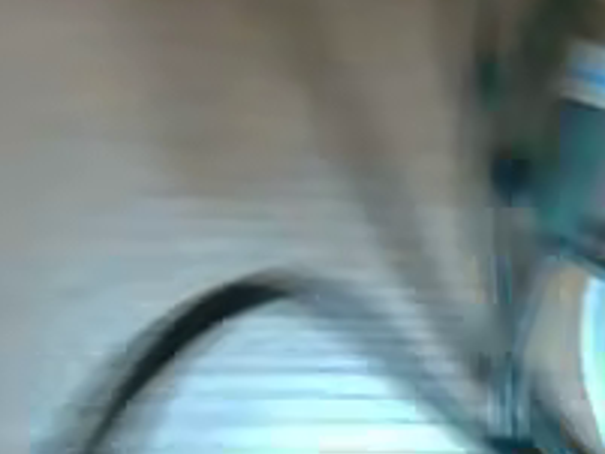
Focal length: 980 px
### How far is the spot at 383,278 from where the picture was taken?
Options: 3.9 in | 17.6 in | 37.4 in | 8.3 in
8.3 in

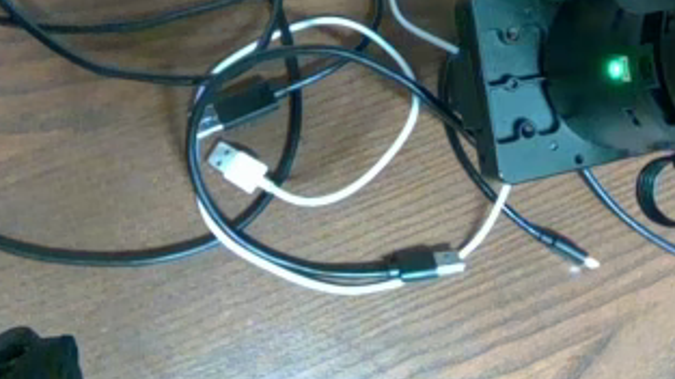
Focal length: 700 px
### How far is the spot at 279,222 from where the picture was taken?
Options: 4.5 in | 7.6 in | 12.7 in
12.7 in

